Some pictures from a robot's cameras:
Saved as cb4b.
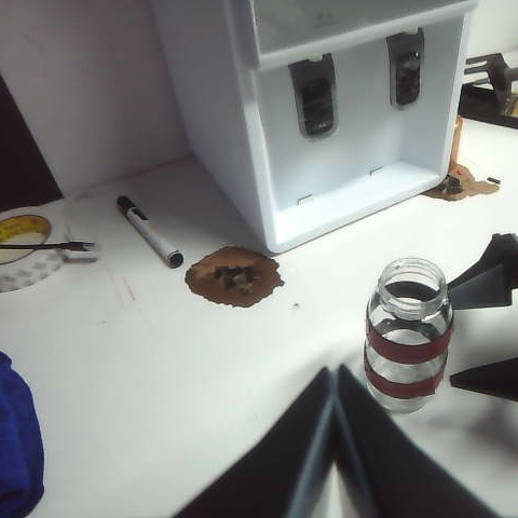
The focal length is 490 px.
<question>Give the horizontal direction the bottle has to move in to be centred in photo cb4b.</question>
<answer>left</answer>
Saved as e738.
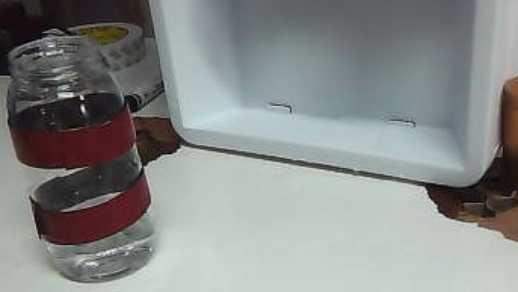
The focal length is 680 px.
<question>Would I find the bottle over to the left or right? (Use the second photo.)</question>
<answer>left</answer>
